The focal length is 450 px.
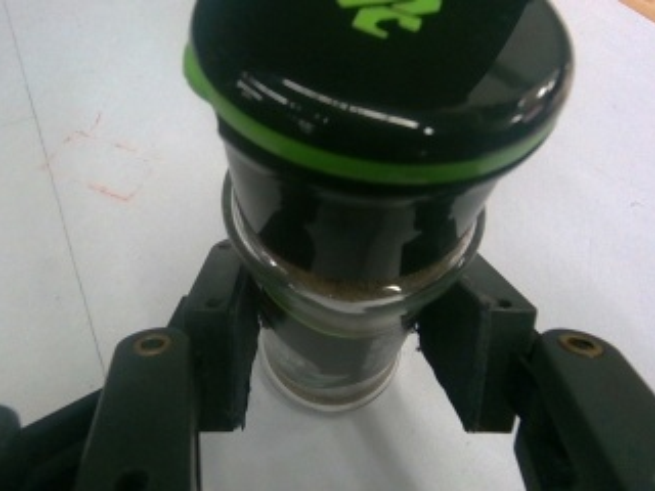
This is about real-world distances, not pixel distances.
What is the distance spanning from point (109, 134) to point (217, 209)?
0.063m

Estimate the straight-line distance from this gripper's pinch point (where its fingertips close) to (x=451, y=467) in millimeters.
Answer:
63

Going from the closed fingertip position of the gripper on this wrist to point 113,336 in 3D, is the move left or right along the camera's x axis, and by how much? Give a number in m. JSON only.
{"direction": "left", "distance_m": 0.068}

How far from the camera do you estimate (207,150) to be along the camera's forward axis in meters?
0.177

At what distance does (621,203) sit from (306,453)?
0.146m

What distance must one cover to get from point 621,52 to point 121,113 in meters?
0.235

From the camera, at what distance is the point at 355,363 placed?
7.8 centimetres

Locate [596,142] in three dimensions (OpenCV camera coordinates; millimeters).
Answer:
(110, -42, 189)

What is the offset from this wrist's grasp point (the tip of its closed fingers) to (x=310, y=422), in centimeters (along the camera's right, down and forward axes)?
(-0.6, 4.4, 1.3)

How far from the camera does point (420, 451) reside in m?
0.123

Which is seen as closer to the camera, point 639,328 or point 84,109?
point 639,328

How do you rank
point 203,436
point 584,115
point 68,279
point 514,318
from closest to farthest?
point 514,318
point 203,436
point 68,279
point 584,115

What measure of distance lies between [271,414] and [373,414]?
0.029 metres

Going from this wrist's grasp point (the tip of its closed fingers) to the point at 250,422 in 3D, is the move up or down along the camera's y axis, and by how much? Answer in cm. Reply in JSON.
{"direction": "down", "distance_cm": 4.4}

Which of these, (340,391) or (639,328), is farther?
(639,328)

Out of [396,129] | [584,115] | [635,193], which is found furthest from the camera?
[584,115]

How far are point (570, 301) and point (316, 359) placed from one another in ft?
0.356

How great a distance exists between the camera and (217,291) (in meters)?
0.072

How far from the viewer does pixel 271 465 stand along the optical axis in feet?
0.390

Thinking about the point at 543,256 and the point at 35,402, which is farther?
the point at 543,256

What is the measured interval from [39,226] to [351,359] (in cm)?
13.6

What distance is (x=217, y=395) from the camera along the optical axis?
6.7 cm

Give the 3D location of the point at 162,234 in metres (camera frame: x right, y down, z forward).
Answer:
(-0.059, -0.004, 0.155)

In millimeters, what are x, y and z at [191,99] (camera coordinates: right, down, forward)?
(-60, -65, 193)

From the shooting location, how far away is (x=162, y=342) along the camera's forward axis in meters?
0.061

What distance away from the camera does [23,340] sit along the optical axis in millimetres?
132

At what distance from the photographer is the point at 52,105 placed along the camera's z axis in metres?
0.187
